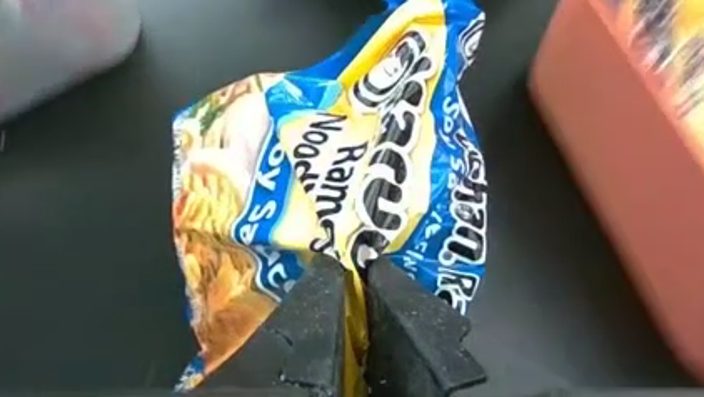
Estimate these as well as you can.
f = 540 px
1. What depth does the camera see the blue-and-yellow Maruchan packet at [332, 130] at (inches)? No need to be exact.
The estimated depth of the blue-and-yellow Maruchan packet at [332, 130] from the camera is 5 in.
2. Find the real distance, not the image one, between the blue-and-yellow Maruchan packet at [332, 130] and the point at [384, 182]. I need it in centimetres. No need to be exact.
The blue-and-yellow Maruchan packet at [332, 130] and the point at [384, 182] are 2 cm apart.
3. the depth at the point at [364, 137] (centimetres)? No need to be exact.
In camera coordinates, the point at [364, 137] has a depth of 12 cm.
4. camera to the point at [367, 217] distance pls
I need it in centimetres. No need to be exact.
From the viewpoint of this photo, the point at [367, 217] is 11 cm away.
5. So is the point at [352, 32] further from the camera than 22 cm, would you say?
yes
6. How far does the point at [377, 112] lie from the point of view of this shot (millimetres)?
In camera coordinates, the point at [377, 112] has a depth of 119 mm.
